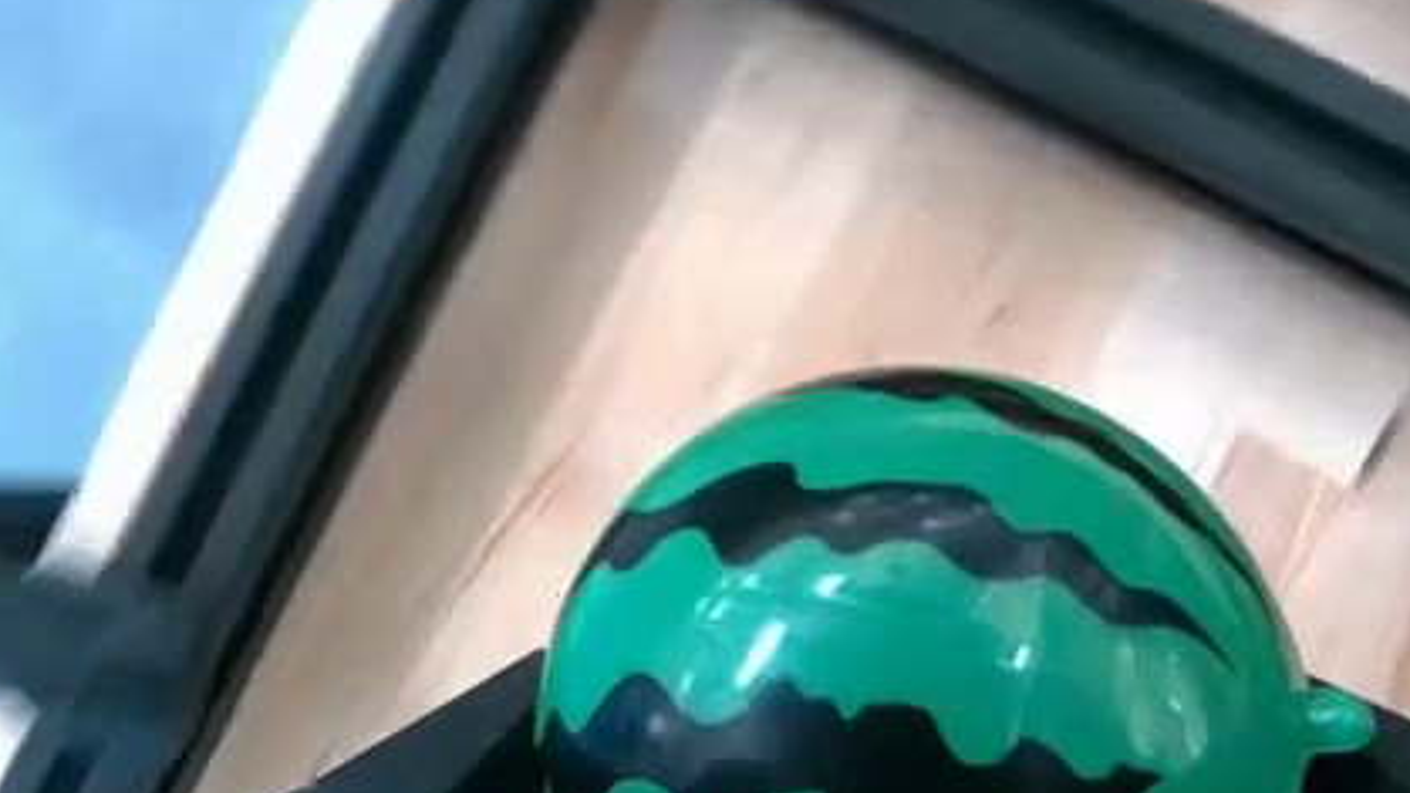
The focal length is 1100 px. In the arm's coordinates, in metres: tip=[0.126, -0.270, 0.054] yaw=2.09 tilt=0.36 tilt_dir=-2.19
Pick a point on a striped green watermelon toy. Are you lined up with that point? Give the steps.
Striped green watermelon toy: pixel (915, 706)
Spot straight below the gripper: (891, 691)
Error right in the image ≈ 0.004 m
Error up in the image ≈ 0.008 m
Image right, in the arm's axes = (cos(yaw), sin(yaw)) = (cos(2.09), sin(2.09)) = (-0.496, 0.868)
Image up, in the arm's axes = (-sin(yaw), cos(yaw)) = (-0.868, -0.496)
Move = error right × image right + error up × image up = 0.004 × (-0.496, 0.868) + 0.008 × (-0.868, -0.496) = (-0.009, 0.000) m
New position = tip + move = (0.126, -0.270) + (-0.009, 0.000) = (0.117, -0.270) m
Length of the move = √((-0.009)² + 0.000²) = 0.009 m
Lined up (within 0.02 m)? 0.009 < 0.02, so yes
